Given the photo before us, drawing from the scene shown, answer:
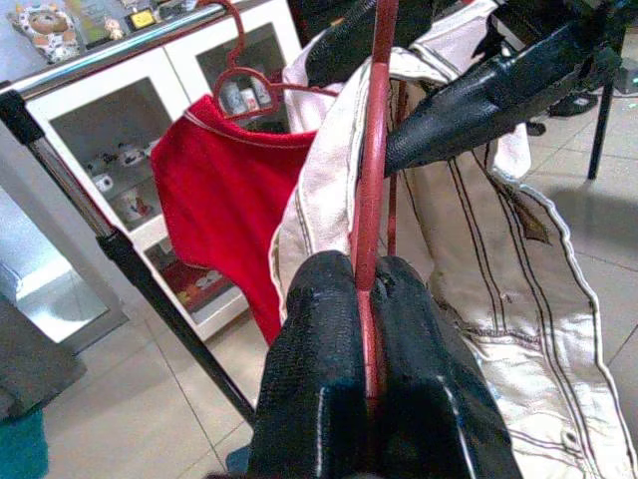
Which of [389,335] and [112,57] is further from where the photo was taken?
[112,57]

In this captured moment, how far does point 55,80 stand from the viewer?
39.4 cm

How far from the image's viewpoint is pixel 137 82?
0.918 m

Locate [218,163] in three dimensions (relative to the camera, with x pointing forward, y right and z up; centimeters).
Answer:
(57.0, -14.6, 10.7)

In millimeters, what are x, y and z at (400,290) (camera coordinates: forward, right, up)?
(76, 14, -9)

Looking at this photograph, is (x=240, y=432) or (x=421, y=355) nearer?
(x=421, y=355)

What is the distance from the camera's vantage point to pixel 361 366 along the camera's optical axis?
0.203 ft

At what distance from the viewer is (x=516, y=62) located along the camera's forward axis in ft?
0.453

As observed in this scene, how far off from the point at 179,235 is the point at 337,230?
572mm

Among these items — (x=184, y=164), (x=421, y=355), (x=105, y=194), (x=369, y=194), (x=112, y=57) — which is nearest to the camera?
(x=421, y=355)

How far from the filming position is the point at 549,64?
13.9 centimetres

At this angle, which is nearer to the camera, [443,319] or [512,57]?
[443,319]

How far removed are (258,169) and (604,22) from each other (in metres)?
0.467

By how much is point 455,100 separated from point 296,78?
0.586 m

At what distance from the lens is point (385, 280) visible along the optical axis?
0.080m

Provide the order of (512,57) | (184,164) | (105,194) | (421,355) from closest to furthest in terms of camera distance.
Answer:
1. (421,355)
2. (512,57)
3. (184,164)
4. (105,194)

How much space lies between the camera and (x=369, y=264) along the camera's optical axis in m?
0.082

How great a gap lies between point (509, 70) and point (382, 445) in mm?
128

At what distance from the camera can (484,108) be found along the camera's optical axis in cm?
13.3

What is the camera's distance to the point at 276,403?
0.060 meters

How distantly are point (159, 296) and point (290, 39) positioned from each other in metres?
0.815

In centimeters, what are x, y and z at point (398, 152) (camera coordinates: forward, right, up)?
(13.1, 2.4, 2.8)

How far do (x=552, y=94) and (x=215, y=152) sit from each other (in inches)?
18.88
